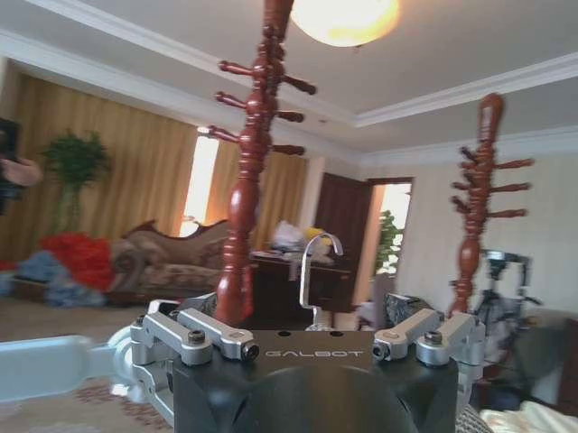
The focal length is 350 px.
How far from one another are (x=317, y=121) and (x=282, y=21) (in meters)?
3.65

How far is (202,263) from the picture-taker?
4376 millimetres

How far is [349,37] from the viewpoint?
1853 millimetres

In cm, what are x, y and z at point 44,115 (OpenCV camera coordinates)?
(-287.6, -124.0, 418.8)

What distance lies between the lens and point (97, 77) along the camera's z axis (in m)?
3.89

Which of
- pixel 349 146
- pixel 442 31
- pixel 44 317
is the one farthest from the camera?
pixel 349 146

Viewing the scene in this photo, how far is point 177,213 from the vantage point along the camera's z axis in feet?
16.32

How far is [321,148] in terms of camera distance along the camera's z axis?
5267 mm

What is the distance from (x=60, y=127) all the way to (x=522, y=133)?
5185 mm

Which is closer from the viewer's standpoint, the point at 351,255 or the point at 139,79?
the point at 139,79

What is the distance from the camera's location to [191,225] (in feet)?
16.59

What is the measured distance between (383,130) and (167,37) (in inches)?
100.81

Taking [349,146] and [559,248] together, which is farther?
[349,146]

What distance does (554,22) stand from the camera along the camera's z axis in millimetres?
2076

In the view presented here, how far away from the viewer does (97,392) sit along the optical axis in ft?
6.61

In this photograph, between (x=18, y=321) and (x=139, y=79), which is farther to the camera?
(x=139, y=79)

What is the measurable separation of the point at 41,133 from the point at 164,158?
1.43 meters

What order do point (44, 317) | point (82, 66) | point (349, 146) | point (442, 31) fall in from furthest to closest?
point (349, 146) → point (82, 66) → point (44, 317) → point (442, 31)

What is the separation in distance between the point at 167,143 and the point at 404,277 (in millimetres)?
3658

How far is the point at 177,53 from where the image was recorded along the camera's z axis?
3.31 metres

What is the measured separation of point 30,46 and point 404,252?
15.946ft

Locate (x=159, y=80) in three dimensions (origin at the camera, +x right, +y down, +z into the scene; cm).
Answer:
(-143.3, -158.3, 400.8)

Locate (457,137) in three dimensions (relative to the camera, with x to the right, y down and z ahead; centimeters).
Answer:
(199.7, -95.0, 407.6)
